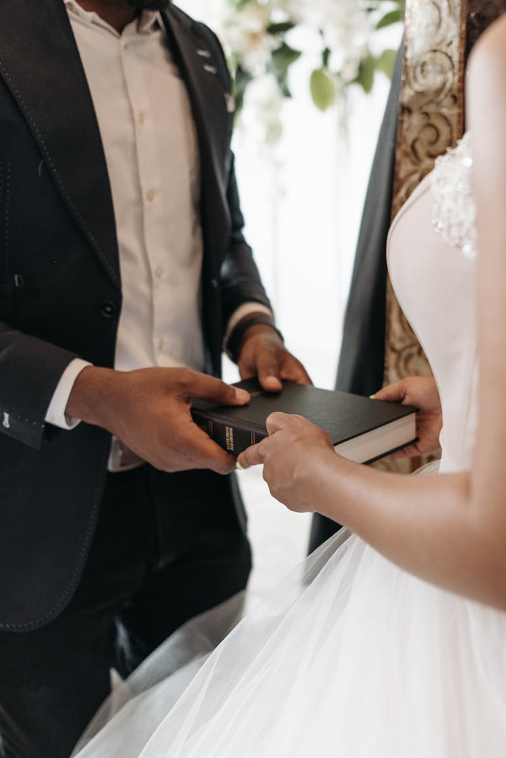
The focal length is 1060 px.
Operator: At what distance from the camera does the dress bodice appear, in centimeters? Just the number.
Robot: 79
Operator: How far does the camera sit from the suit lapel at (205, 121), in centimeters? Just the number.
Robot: 113
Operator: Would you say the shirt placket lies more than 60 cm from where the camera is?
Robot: Yes
